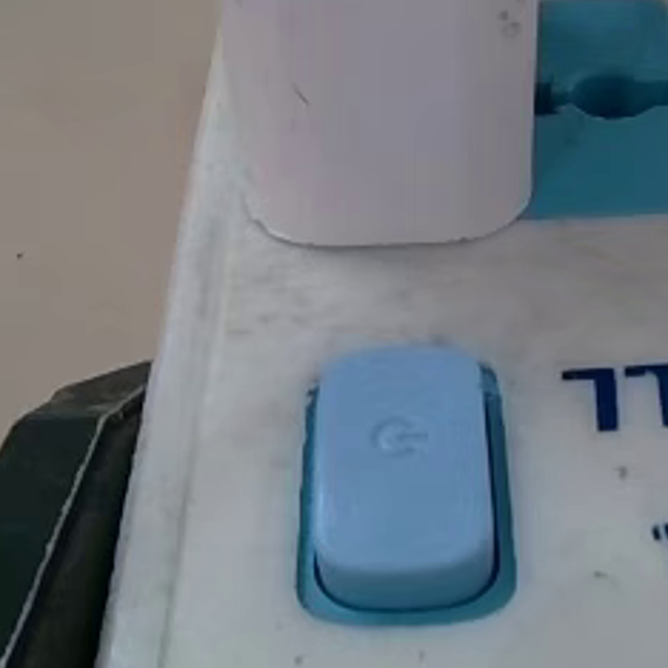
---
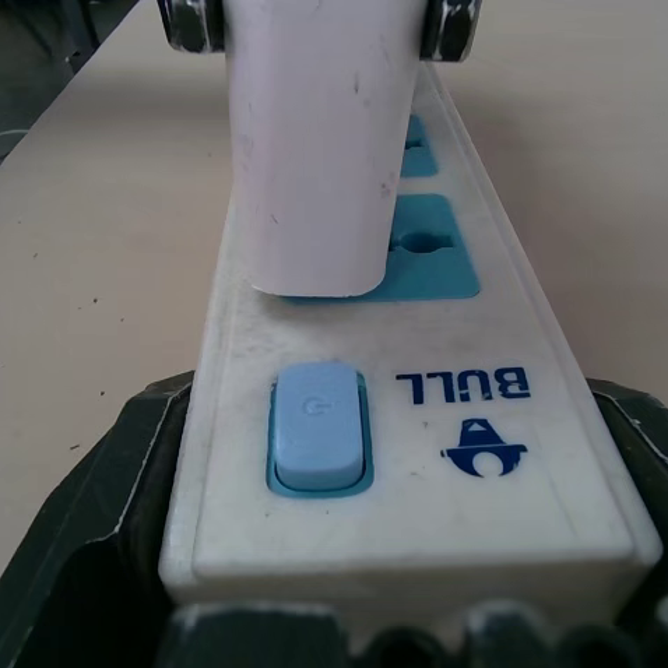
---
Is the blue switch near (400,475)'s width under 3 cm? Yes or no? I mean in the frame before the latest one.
Yes
